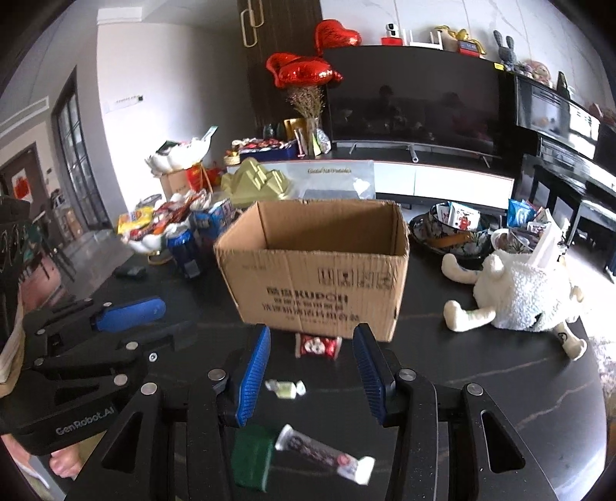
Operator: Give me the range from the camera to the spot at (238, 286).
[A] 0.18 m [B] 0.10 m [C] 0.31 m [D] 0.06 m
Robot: C
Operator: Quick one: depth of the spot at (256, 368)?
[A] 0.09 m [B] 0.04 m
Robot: A
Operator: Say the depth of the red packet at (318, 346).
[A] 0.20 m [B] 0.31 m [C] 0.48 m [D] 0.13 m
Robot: B
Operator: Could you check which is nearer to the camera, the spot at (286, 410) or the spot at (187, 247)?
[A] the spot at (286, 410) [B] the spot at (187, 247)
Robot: A
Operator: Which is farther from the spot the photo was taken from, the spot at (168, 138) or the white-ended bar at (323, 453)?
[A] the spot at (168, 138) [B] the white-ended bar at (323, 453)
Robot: A
